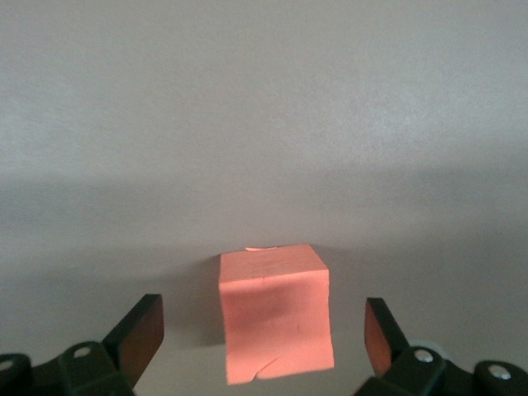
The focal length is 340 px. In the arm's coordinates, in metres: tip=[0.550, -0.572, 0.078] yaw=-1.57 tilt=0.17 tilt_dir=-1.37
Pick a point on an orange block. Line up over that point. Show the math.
Orange block: pixel (276, 311)
Where the gripper would land: (261, 302)
Error right in the picture ≈ 0.009 m
Error up in the picture ≈ -0.006 m
Picture right, in the arm's axes = (cos(yaw), sin(yaw)) = (cos(-1.57), sin(-1.57)) = (0.001, -1.000)
Picture up, in the arm's axes = (-sin(yaw), cos(yaw)) = (1.000, 0.001)
Move = error right × picture right + error up × picture up = 0.009 × (0.001, -1.000) + (-0.006) × (1.000, 0.001) = (-0.006, -0.009) m
Target = tip + move = (0.550, -0.572) + (-0.006, -0.009) = (0.544, -0.581) m
Distance to move = √((-0.006)² + (-0.009)²) = 0.011 m
Lined up to begin with (within 0.02 m)? 0.011 < 0.02, so yes
